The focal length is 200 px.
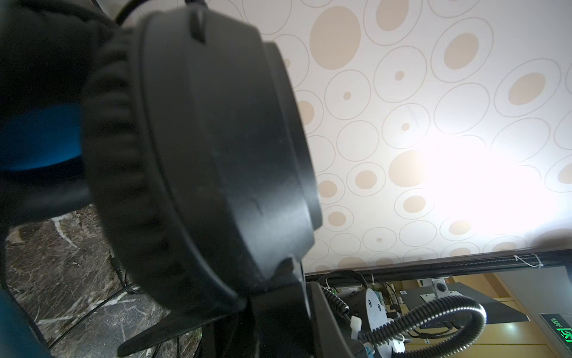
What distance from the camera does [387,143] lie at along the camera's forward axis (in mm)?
509

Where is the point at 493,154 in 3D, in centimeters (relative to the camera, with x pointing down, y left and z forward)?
(-5.5, -50.7, 48.3)

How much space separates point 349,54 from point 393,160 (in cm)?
27.0

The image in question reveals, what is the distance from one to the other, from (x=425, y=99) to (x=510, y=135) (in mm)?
214

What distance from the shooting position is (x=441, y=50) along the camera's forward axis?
40.5 cm

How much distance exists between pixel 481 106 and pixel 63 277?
805mm

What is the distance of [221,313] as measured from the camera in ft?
0.234

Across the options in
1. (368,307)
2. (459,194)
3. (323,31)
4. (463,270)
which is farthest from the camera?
(463,270)

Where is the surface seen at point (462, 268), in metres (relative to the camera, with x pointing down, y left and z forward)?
(0.258, -0.551, 0.614)

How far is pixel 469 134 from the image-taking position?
470 millimetres

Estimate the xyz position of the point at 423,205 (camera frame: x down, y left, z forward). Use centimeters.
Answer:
(7.2, -40.1, 57.3)

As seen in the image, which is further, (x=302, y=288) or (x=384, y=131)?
(x=384, y=131)

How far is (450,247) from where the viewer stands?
24.63 inches

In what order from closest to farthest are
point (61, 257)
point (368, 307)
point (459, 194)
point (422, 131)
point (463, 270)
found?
point (368, 307) → point (61, 257) → point (422, 131) → point (459, 194) → point (463, 270)

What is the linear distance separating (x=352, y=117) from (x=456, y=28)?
235mm

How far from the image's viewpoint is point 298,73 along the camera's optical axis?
46.6 centimetres

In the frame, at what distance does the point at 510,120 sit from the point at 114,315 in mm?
845

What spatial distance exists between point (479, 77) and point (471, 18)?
0.353 ft

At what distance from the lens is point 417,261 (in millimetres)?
672

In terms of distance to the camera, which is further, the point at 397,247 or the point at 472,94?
the point at 397,247

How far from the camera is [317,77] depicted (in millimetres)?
463

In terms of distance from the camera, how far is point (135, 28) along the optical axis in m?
0.064

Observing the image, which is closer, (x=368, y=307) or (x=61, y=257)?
(x=368, y=307)
